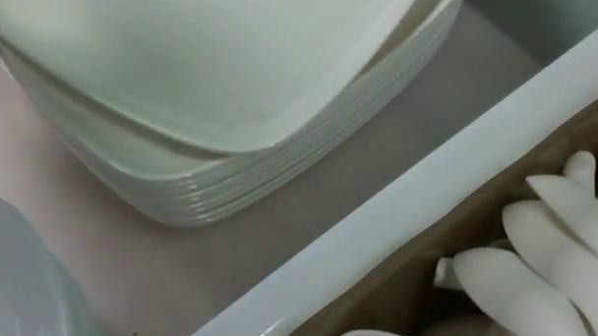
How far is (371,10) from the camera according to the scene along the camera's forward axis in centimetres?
46.7

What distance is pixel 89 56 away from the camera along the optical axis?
1.502 feet

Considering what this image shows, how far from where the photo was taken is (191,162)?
1.414 ft

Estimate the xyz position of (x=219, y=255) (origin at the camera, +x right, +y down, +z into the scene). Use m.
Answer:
(-0.043, 0.049, 0.489)

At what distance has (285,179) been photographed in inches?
19.26

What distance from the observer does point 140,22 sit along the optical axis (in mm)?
476

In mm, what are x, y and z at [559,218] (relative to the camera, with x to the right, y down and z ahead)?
(109, 22, 392)

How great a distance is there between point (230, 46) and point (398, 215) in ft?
0.519

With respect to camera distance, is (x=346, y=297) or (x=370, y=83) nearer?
(x=346, y=297)

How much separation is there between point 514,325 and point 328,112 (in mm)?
143

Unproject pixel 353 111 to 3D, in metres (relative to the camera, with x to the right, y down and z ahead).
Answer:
(0.029, -0.030, 0.480)

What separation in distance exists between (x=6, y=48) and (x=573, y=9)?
30.1cm

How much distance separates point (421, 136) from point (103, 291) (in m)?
0.201

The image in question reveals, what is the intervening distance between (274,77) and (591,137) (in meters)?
0.151

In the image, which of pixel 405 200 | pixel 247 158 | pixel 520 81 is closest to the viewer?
pixel 405 200

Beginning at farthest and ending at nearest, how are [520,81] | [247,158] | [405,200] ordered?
[520,81]
[247,158]
[405,200]

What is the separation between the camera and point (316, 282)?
0.341 m

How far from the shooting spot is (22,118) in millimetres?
530

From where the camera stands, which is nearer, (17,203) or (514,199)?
(514,199)

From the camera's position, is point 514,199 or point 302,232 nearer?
point 514,199

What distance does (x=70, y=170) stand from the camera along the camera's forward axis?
513mm

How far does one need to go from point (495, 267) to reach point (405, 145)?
0.476 ft

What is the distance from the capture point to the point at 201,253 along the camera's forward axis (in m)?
0.490
